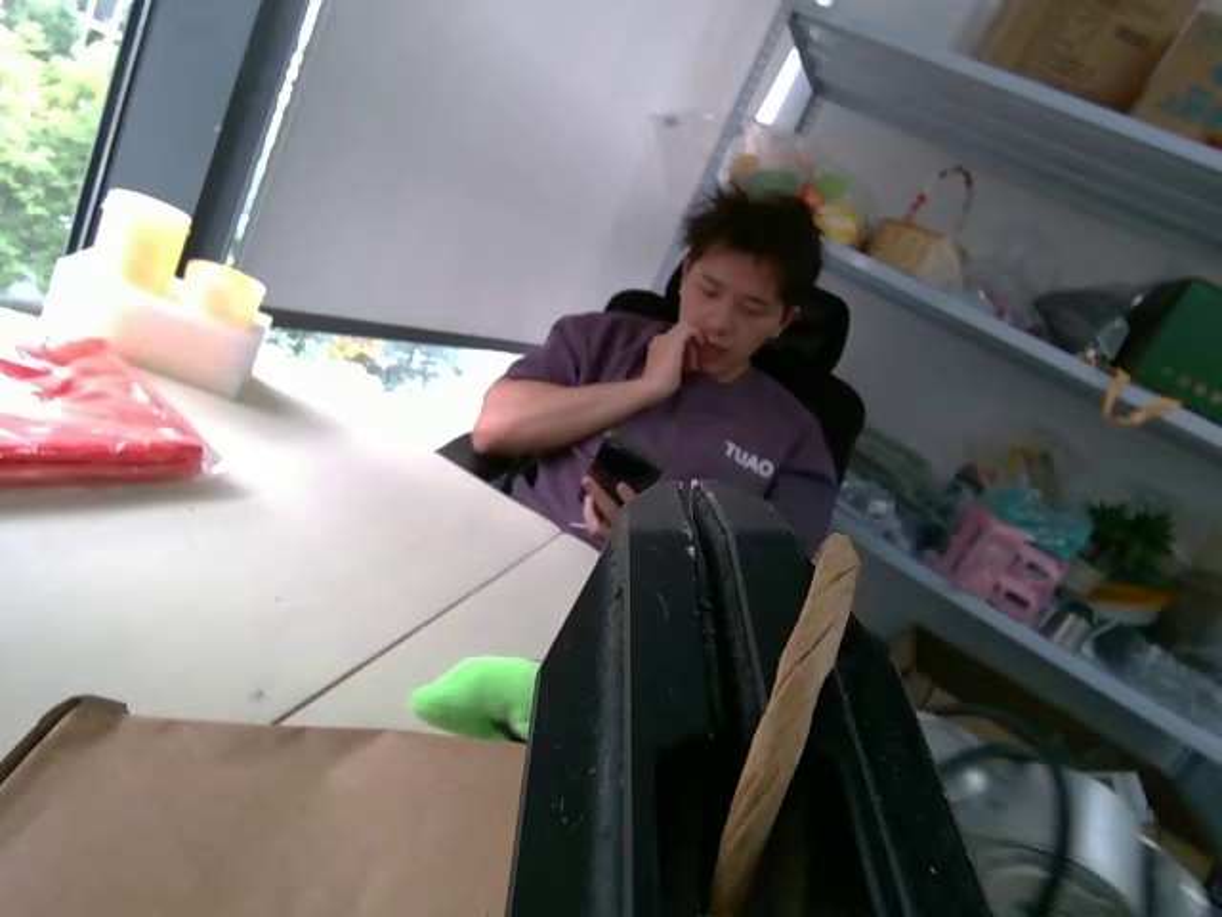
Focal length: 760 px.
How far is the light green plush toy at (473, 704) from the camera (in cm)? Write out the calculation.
Actual size ≈ 3.8 cm
Edge pixels: (472, 736), (476, 657)
Size in the image = √((476 − 472)² + (736 − 657)²) = 79 px
Depth = focal length × actual size / size in the image = 760 × 3.8 / 79 = 36.6 cm
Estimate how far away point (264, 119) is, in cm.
90.2
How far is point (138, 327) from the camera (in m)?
0.576
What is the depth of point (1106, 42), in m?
1.312
